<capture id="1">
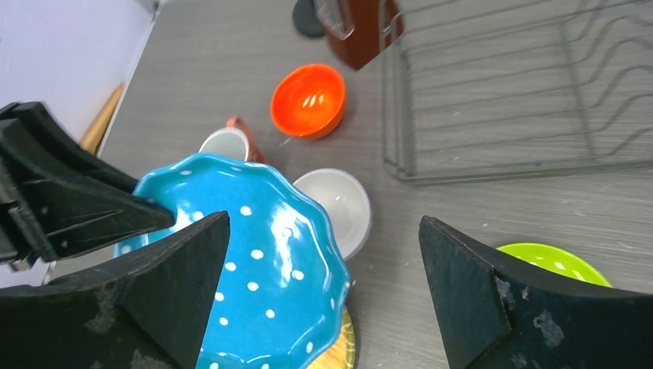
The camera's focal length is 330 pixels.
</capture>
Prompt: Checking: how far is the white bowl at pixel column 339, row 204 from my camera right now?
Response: around 40.1 centimetres

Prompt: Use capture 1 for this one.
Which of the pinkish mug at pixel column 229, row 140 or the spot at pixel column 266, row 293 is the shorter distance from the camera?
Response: the spot at pixel column 266, row 293

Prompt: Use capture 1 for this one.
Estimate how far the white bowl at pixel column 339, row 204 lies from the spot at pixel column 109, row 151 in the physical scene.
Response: around 54.7 centimetres

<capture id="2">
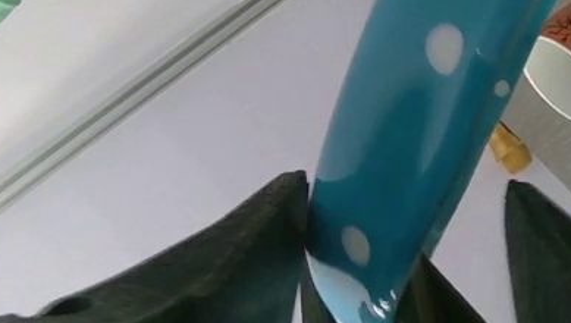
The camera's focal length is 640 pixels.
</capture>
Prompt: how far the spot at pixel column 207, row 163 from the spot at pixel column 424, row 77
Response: around 84.7 centimetres

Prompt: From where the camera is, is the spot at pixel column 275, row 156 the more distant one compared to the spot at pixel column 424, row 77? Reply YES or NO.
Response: YES

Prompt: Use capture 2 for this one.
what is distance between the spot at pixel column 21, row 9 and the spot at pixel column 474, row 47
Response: around 69.0 centimetres

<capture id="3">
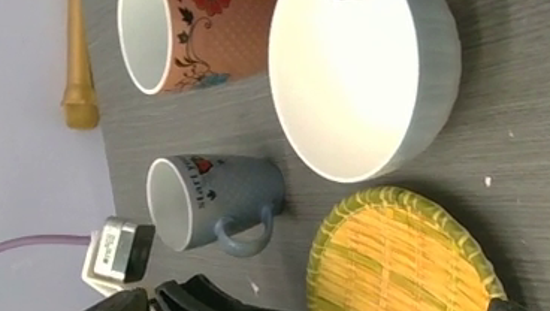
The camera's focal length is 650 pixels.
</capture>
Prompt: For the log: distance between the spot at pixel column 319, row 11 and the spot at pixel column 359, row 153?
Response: around 8.0 centimetres

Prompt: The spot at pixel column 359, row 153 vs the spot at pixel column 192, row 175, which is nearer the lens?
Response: the spot at pixel column 359, row 153

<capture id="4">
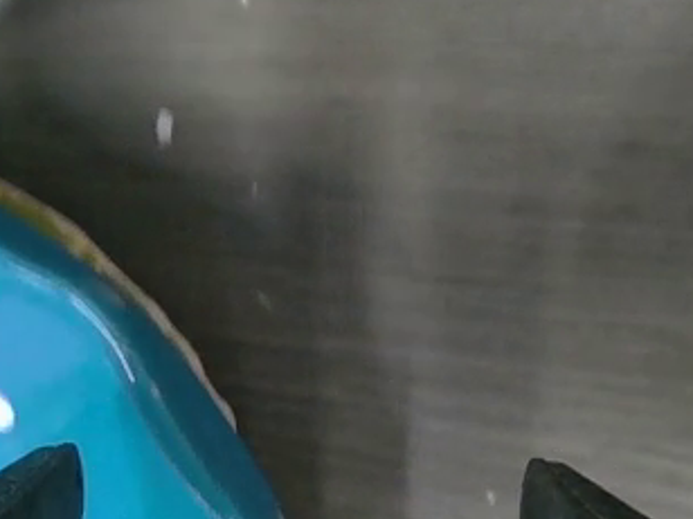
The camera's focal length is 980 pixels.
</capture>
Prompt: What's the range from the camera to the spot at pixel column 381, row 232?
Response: around 17.6 centimetres

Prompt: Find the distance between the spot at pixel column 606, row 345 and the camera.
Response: around 16.8 centimetres

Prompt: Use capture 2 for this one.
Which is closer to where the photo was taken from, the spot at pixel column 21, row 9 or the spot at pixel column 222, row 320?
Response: the spot at pixel column 222, row 320

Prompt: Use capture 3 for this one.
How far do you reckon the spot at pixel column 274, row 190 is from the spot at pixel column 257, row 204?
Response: around 2.0 centimetres

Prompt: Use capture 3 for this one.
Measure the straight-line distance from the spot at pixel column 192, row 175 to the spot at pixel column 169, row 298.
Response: around 9.1 centimetres

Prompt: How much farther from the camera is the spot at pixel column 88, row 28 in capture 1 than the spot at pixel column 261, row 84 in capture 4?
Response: 53.2 centimetres

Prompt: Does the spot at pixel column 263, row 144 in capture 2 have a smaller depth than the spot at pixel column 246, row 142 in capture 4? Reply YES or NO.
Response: NO

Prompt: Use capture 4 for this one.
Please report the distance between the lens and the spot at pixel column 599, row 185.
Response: around 16.1 centimetres

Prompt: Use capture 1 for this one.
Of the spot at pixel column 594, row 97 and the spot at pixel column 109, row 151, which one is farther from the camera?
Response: the spot at pixel column 109, row 151

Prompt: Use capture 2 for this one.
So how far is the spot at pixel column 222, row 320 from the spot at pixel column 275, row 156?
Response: around 84.9 centimetres

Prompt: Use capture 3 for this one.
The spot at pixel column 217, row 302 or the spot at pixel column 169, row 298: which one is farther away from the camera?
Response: the spot at pixel column 217, row 302

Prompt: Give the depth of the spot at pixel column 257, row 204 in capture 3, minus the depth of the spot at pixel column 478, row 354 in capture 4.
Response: 30.5 centimetres

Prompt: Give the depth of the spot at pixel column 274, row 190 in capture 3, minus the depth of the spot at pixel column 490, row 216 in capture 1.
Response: 10.2 centimetres

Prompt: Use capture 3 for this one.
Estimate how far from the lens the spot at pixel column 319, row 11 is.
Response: around 36.0 centimetres

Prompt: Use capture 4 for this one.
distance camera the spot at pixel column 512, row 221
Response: around 16.7 centimetres

